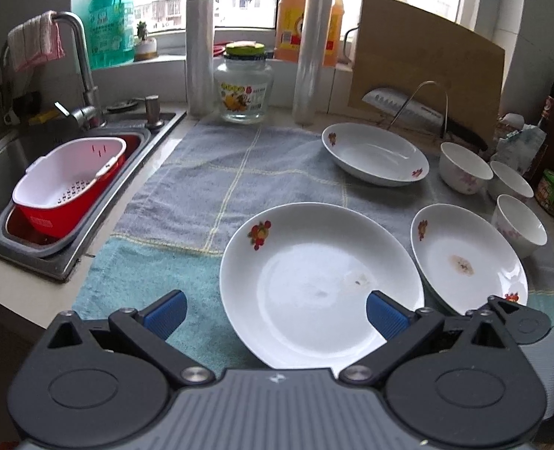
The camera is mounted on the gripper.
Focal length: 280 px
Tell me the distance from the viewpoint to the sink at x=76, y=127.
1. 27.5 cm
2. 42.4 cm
2

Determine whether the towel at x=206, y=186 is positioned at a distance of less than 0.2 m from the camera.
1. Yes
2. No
2

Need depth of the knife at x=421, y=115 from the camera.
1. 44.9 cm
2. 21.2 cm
1

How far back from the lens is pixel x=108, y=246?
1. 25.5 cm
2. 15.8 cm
1

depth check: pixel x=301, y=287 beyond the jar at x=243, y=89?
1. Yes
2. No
2

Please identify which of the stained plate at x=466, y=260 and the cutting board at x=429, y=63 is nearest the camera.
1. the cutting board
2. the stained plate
2

